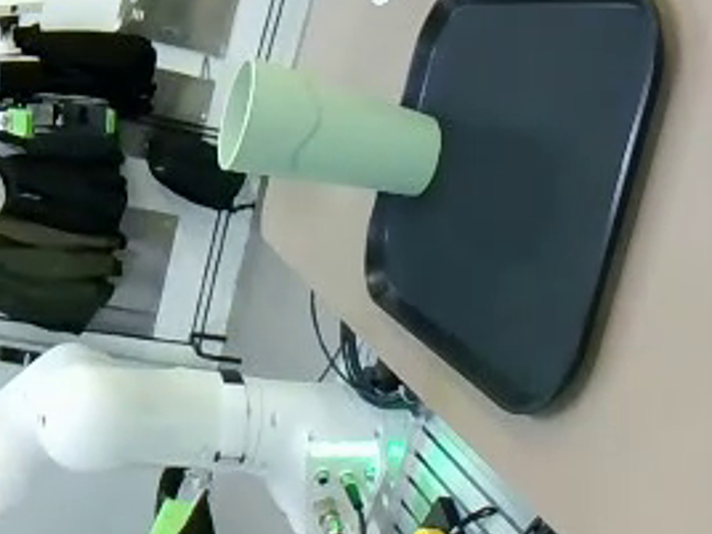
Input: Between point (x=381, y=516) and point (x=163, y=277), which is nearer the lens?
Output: point (x=381, y=516)
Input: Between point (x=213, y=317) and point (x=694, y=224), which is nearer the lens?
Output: point (x=694, y=224)
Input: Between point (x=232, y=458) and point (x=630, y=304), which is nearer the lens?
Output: point (x=630, y=304)
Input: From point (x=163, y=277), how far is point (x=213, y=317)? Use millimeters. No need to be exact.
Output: 322 mm
